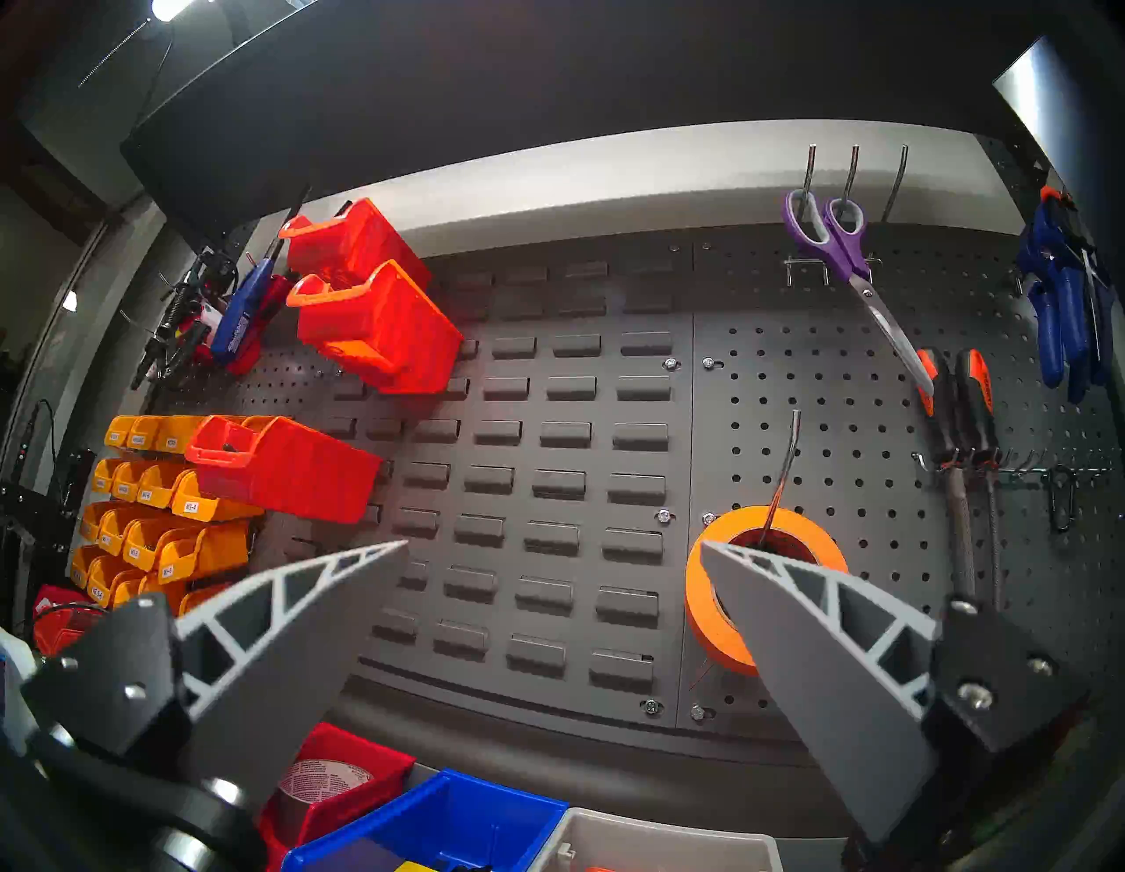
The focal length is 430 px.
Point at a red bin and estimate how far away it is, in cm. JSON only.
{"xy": [283, 467], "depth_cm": 34.4}
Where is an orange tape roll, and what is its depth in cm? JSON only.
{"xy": [794, 537], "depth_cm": 29.6}
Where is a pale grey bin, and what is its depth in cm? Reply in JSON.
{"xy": [587, 840], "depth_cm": 25.9}
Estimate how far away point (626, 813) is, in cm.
28.7
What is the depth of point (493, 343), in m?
0.491
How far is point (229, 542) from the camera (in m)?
0.445
